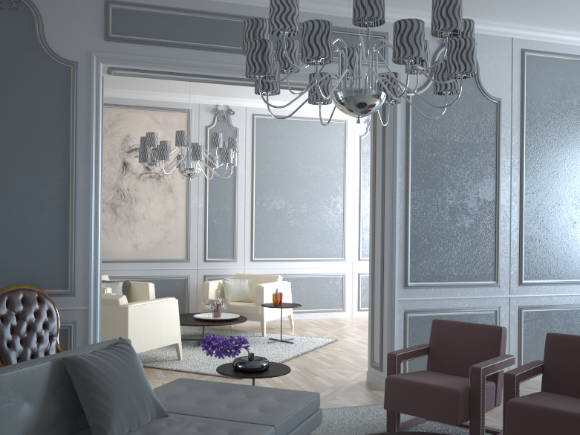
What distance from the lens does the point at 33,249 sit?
398 centimetres

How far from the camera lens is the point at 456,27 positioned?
2.47 metres

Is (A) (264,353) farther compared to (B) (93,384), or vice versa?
(A) (264,353)

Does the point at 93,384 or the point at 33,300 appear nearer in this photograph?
the point at 93,384

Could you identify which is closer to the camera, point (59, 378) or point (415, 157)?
point (59, 378)

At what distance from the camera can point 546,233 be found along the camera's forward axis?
17.1ft

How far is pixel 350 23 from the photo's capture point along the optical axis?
4676mm

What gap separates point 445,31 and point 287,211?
5918 millimetres

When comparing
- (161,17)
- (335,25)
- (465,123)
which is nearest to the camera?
(161,17)

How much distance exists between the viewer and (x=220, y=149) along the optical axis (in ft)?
22.5

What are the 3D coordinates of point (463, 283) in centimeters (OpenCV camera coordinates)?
(130, 50, 495)

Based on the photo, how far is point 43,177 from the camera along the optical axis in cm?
400

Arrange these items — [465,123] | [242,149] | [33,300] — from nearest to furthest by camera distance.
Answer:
[33,300]
[465,123]
[242,149]

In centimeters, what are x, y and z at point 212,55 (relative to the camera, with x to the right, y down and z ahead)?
(-51, -107, 435)

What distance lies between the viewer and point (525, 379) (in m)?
3.34

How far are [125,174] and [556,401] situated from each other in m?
5.73

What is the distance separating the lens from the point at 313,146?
8478 millimetres

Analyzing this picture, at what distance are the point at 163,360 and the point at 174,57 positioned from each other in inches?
106

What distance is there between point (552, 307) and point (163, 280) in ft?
14.6

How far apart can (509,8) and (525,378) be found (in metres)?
2.70

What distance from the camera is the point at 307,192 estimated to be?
27.7 ft

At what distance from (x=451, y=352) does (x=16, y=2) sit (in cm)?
333

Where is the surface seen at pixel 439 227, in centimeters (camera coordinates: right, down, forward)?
(111, 8, 490)
